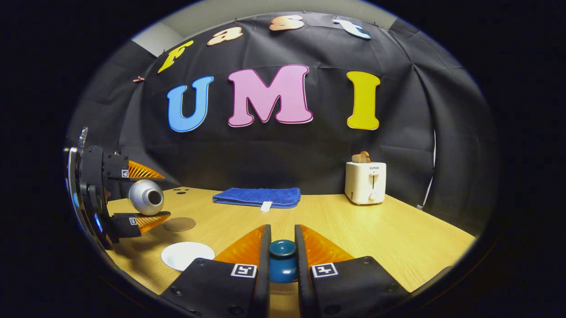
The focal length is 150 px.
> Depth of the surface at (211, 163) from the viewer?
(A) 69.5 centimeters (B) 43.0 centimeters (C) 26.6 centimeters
(A) 69.5 centimeters
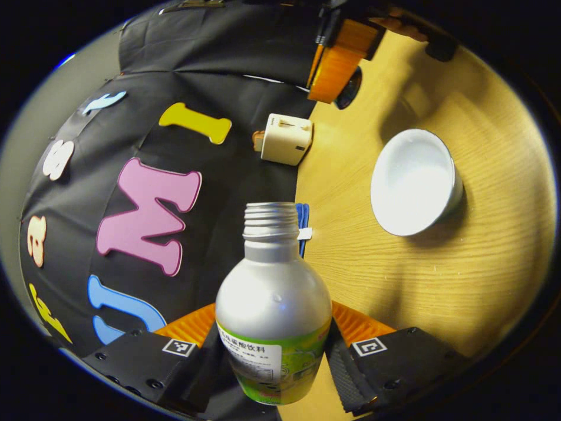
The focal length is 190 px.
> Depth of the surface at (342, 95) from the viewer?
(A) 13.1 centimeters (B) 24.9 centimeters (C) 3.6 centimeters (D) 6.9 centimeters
(A) 13.1 centimeters
